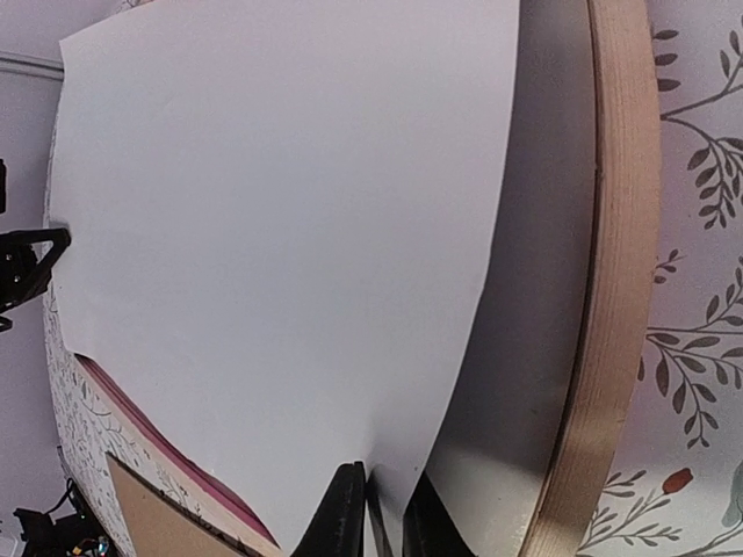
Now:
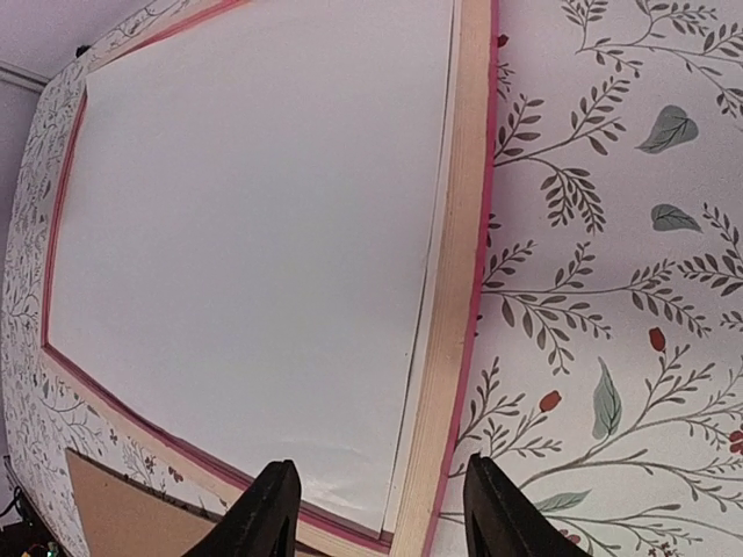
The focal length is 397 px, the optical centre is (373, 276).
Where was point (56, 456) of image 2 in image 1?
[99, 457]
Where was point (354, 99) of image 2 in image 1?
[397, 37]
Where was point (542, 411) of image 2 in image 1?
[665, 493]
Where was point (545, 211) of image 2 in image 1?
[695, 205]
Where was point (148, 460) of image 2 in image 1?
[178, 484]
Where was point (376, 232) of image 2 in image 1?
[441, 231]
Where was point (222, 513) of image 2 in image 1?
[259, 550]
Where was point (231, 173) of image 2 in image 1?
[243, 151]
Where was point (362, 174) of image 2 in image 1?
[416, 144]
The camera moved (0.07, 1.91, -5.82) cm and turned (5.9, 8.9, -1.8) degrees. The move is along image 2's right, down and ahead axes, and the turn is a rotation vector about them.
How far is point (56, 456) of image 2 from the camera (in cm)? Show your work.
Same point in image 1: (99, 457)
Lens distortion: too large to triangulate
Estimated depth ≈ 34.0 cm
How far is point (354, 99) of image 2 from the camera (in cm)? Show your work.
Same point in image 1: (397, 37)
Lens distortion: too large to triangulate
Estimated depth ≈ 19.1 cm
